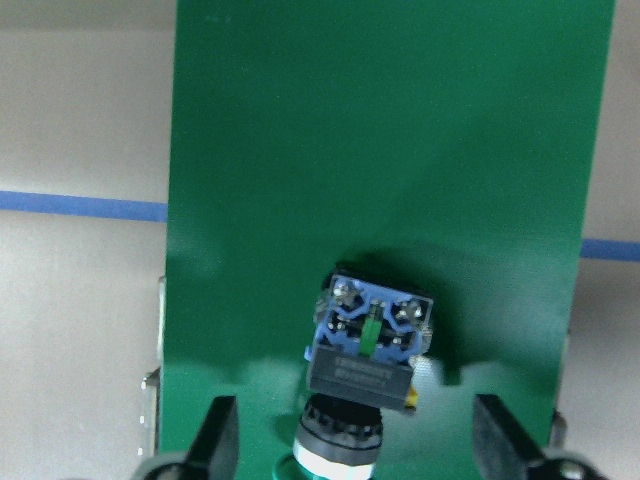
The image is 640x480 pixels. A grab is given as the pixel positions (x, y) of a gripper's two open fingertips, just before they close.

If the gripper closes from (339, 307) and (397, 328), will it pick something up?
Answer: No

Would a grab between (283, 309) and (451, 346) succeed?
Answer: Yes

